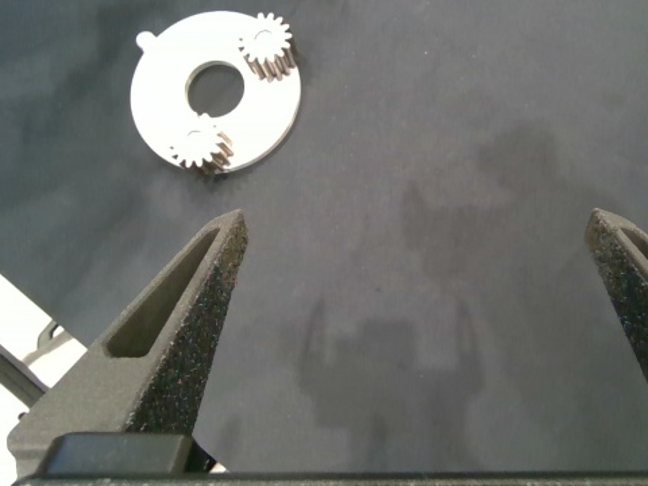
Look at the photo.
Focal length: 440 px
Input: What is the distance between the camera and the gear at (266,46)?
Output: It's about 13.2 inches away.
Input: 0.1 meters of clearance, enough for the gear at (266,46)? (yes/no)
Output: yes
